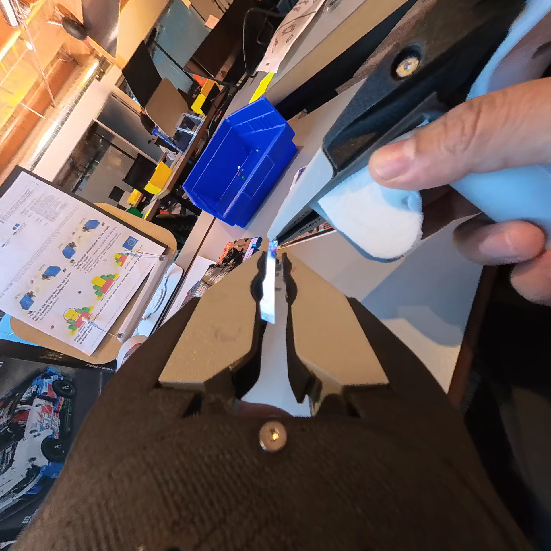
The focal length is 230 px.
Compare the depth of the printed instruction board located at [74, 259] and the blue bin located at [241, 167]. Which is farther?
the blue bin
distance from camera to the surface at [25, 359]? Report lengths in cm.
48.0 cm
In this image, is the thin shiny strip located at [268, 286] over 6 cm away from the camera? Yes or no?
yes
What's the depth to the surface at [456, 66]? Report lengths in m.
0.071 m
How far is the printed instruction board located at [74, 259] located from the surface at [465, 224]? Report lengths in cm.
69.2 cm
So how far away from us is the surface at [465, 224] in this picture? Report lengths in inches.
4.2 in
